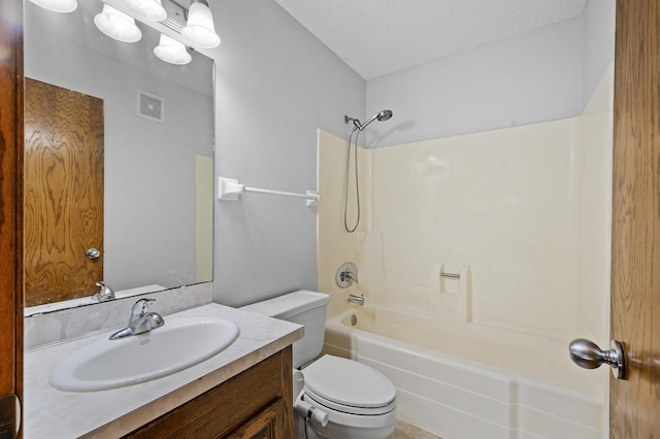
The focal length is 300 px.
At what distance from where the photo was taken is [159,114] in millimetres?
1212

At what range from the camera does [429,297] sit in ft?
7.50

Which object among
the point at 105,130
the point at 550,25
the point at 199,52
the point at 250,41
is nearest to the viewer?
the point at 105,130

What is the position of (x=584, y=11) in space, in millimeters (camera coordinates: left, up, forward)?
(-1514, 1238, 1787)

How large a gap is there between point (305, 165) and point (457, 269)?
4.36 ft

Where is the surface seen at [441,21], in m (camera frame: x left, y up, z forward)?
(-0.69, 1.23, 1.86)

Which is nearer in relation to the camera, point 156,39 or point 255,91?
point 156,39

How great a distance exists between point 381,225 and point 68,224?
6.68 ft

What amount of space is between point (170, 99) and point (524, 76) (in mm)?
2167

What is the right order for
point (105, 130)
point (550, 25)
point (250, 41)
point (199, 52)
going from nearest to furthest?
point (105, 130)
point (199, 52)
point (250, 41)
point (550, 25)

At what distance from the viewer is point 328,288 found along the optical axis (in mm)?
2113

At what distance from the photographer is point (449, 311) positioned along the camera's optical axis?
2189 mm

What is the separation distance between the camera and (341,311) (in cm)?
225

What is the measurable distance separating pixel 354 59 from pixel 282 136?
103 centimetres

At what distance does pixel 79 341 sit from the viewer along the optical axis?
3.01ft

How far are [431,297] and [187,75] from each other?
2.08 m

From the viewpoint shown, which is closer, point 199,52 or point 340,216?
point 199,52

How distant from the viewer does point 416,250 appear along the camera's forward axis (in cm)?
238

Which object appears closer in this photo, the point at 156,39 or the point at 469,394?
the point at 156,39

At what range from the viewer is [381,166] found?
256 centimetres

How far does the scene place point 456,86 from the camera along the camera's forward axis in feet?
7.36

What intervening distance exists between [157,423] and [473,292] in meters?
2.06

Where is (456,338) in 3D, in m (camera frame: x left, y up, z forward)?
(-0.90, -0.85, 2.14)
